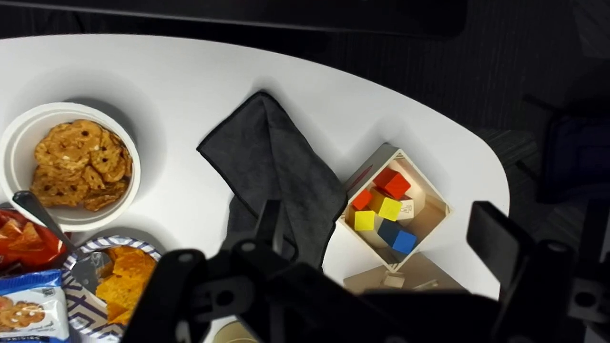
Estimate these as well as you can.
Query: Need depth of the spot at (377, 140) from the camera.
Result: 53.5 cm.
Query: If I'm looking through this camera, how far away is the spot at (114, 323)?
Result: 48.5 cm.
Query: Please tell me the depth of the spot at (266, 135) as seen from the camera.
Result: 48.4 cm.
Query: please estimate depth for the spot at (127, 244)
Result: 46.4 cm.
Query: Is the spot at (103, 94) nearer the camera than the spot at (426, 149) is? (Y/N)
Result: Y.
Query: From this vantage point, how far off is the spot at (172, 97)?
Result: 47.6 cm.
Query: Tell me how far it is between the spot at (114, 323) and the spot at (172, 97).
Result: 32.3 cm.
